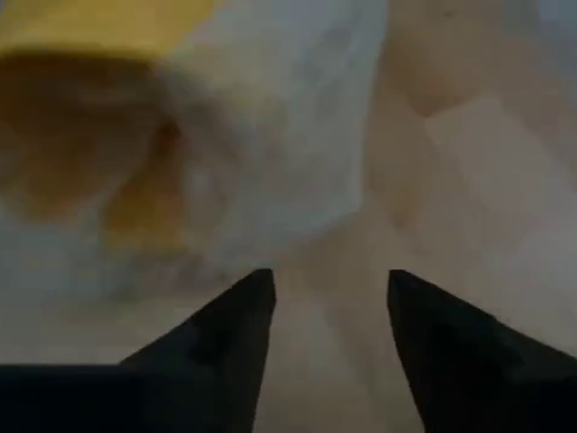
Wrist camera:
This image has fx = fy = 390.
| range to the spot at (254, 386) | 8 centimetres |
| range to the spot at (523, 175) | 17 centimetres |
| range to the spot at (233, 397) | 7 centimetres |
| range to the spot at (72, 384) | 3 centimetres |
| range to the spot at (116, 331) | 14 centimetres |
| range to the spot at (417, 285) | 9 centimetres |
